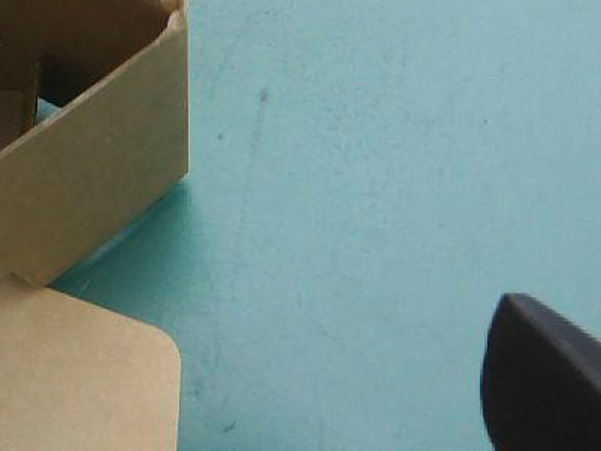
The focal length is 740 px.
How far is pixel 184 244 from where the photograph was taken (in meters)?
0.401

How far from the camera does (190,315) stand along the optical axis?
39.0 centimetres

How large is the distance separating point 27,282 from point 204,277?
0.303 ft

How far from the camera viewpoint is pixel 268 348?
39.0cm

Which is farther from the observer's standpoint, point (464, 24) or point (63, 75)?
point (464, 24)

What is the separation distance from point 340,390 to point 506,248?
123mm

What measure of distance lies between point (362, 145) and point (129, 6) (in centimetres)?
19.2

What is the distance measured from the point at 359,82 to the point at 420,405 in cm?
18.5

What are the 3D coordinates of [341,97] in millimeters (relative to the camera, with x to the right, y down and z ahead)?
(25, -77, 442)

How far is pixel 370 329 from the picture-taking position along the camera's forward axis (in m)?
0.401

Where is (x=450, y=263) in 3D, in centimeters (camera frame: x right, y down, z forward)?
(8.1, 2.0, 41.9)

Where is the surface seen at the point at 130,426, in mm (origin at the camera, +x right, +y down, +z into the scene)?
(-83, 98, 369)

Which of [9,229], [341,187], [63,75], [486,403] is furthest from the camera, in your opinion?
[341,187]

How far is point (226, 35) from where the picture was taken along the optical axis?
17.52 inches

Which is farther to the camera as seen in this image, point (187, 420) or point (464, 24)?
point (464, 24)

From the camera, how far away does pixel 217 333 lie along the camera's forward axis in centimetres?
38.9

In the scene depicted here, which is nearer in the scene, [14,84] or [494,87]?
[14,84]

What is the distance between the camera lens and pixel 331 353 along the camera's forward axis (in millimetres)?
394

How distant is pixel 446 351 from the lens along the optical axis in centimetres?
40.4

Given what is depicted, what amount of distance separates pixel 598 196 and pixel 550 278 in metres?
0.060

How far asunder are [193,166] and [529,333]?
322mm

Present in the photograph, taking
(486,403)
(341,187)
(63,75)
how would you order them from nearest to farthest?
(486,403)
(63,75)
(341,187)

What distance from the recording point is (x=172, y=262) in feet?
1.304
